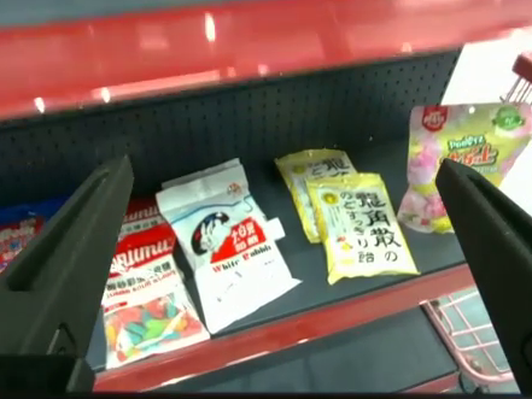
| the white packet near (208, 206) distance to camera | 23.3 inches. |
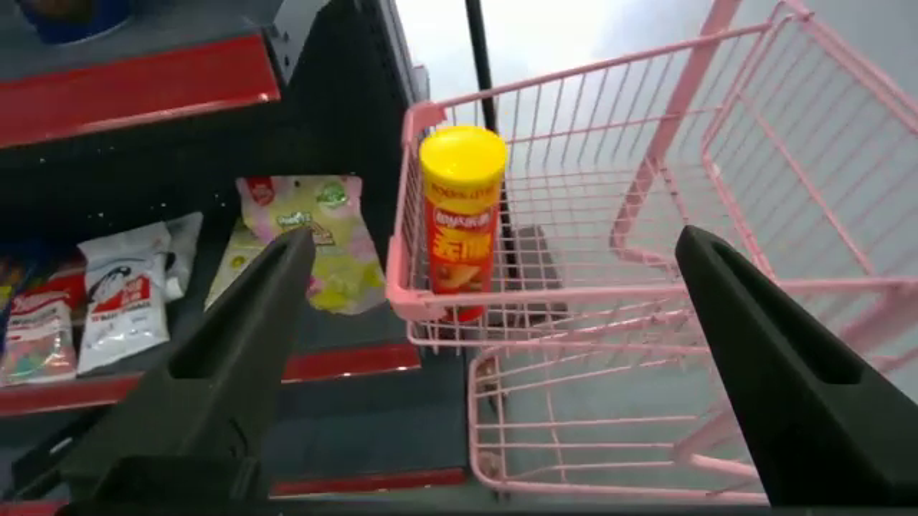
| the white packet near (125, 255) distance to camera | 29.8 inches. |
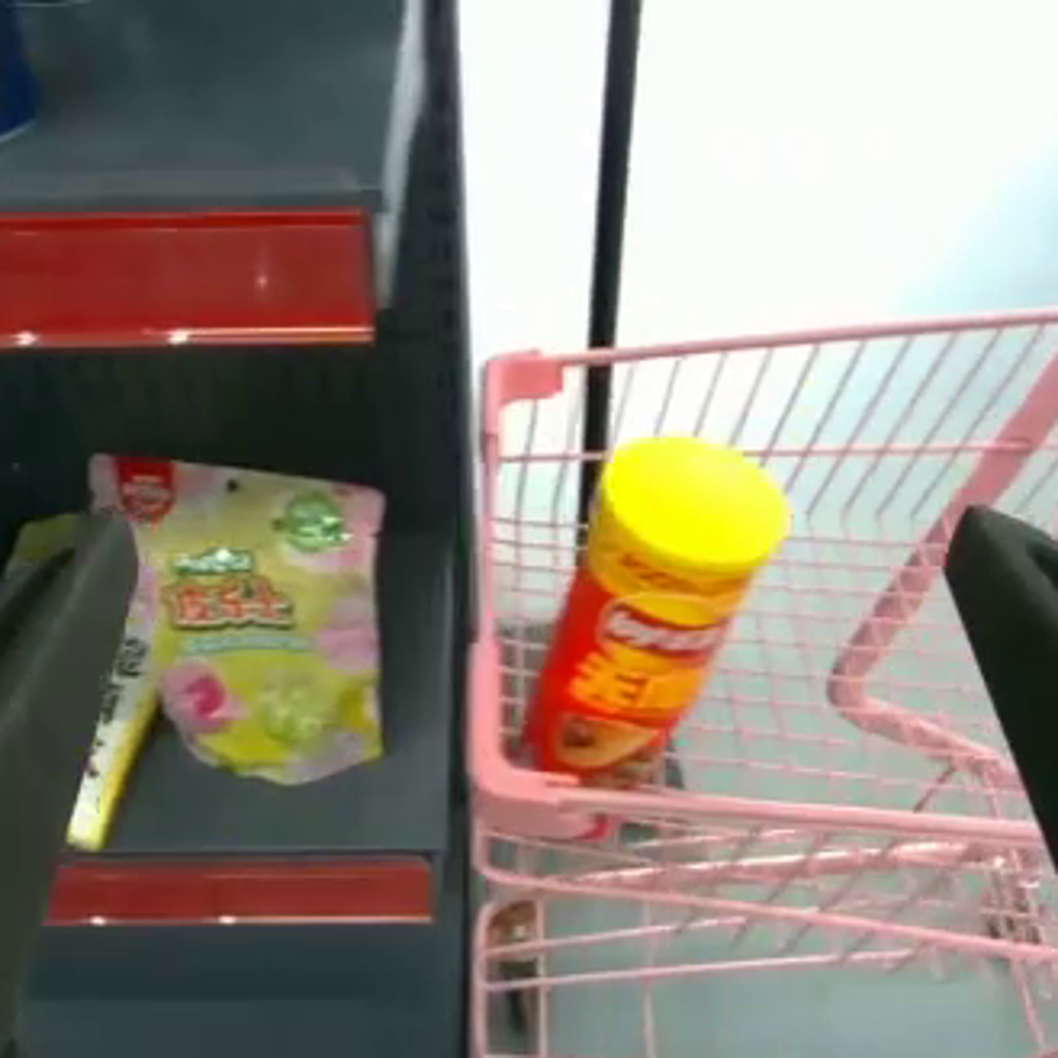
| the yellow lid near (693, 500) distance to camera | 15.3 inches. |
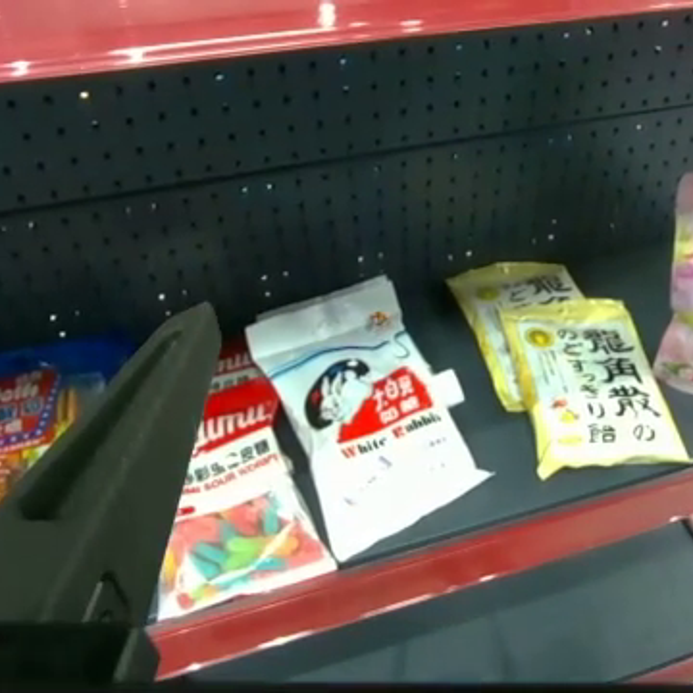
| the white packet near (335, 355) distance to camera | 21.8 inches. |
